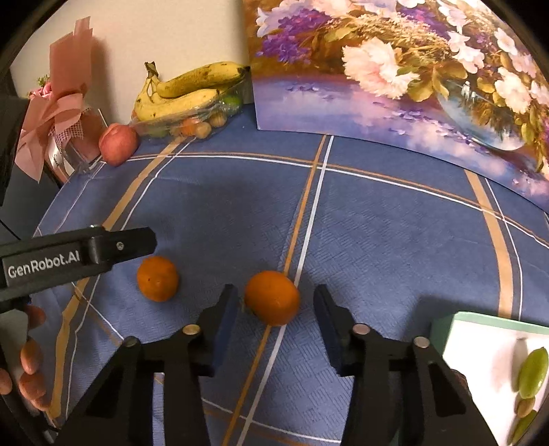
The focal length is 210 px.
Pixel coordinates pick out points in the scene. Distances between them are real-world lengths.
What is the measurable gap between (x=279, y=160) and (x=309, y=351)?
7.21 inches

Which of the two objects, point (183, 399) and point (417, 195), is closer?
point (183, 399)

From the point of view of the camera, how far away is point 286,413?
0.10 m

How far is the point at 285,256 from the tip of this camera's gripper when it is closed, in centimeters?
3.4

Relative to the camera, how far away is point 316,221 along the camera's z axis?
0.547 ft

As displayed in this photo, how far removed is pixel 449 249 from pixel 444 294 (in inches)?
1.66

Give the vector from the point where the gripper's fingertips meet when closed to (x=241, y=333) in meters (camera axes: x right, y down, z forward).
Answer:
(-0.023, 0.030, 0.002)

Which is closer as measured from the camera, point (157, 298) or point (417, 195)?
point (157, 298)

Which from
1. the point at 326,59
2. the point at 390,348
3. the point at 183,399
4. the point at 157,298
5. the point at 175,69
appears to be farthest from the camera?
the point at 175,69

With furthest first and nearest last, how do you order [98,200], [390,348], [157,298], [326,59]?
[98,200] → [326,59] → [157,298] → [390,348]

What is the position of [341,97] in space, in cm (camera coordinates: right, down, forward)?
(7.8, -15.9, 19.4)

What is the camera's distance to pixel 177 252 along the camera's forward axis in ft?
0.56

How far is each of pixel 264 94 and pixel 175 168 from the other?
0.15 metres

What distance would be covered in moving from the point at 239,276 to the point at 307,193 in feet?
0.30

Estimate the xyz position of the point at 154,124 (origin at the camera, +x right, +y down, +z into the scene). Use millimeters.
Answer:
(-186, -172, 256)

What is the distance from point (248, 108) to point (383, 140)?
0.22 m

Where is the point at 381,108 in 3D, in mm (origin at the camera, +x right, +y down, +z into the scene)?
(124, -145, 186)

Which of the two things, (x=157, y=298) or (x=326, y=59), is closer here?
(x=157, y=298)

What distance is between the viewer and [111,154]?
263 mm

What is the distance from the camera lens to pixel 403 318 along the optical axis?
11.7 centimetres

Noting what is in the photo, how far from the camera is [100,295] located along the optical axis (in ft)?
0.52

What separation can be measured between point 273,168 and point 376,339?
0.18 metres

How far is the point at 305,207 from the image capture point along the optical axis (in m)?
0.18

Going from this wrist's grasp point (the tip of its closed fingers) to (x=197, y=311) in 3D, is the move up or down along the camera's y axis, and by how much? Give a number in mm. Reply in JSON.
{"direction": "down", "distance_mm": 20}

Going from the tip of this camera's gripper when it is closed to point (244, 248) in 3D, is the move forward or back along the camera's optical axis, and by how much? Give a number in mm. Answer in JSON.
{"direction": "forward", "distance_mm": 35}

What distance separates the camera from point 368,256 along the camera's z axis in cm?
14.5

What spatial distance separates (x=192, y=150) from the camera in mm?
257
